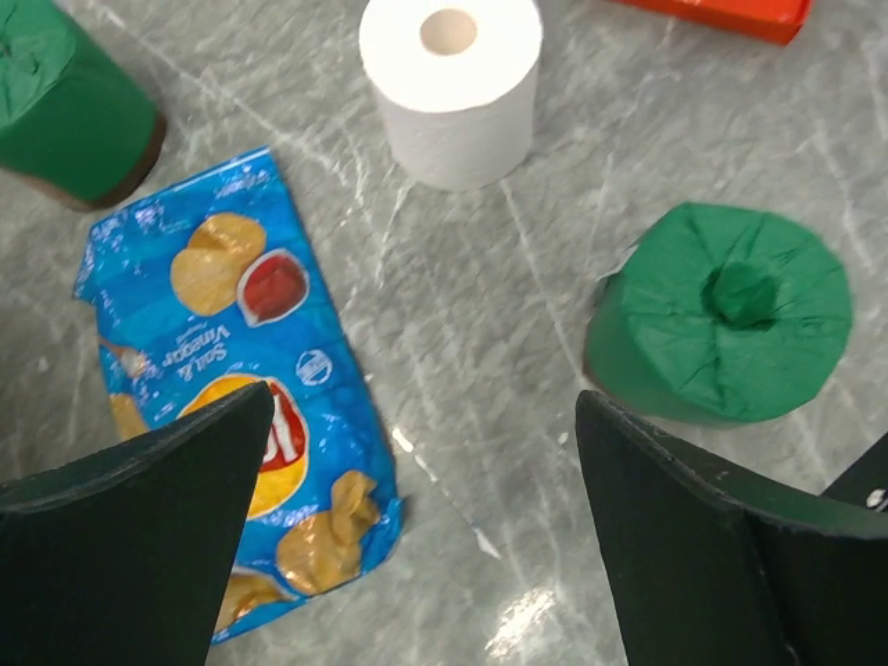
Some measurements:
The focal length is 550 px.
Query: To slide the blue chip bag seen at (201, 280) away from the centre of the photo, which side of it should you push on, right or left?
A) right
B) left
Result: A
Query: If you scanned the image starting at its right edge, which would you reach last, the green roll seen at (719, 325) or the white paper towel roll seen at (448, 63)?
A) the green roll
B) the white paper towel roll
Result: B
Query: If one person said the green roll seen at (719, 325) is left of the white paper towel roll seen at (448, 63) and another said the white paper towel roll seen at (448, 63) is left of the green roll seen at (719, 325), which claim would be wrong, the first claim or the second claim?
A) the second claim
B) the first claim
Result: B
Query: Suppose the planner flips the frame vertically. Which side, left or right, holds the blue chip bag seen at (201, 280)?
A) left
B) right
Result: A
